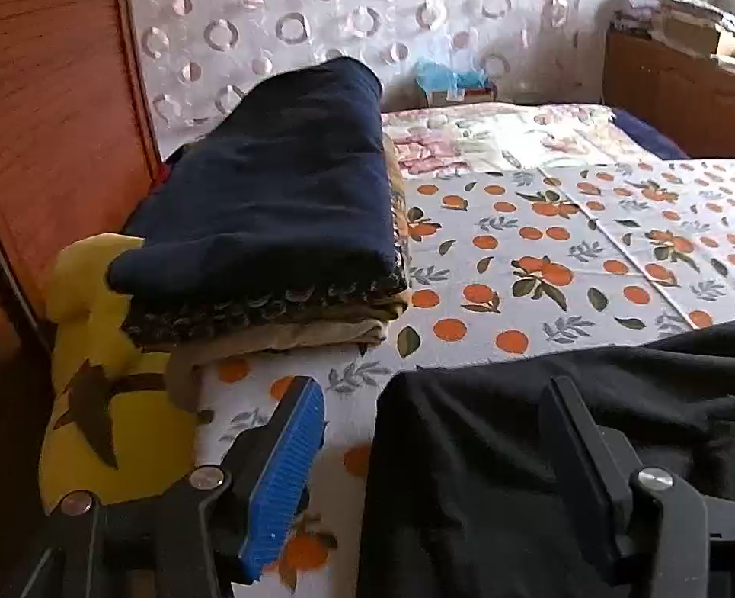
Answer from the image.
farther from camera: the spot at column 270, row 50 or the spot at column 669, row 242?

The spot at column 270, row 50

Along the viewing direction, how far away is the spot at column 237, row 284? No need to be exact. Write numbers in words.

Twenty-four centimetres

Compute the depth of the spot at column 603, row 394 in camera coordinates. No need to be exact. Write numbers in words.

Twenty centimetres

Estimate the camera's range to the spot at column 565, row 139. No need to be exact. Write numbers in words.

One hundred eighteen centimetres

